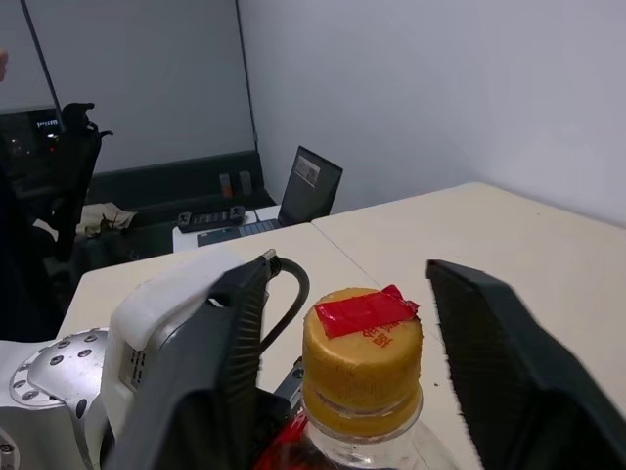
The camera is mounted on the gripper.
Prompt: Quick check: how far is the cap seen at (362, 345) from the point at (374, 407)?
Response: roughly 0.014 metres

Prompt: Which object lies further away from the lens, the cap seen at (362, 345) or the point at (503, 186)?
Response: the point at (503, 186)

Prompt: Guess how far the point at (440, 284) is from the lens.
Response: roughly 0.096 metres

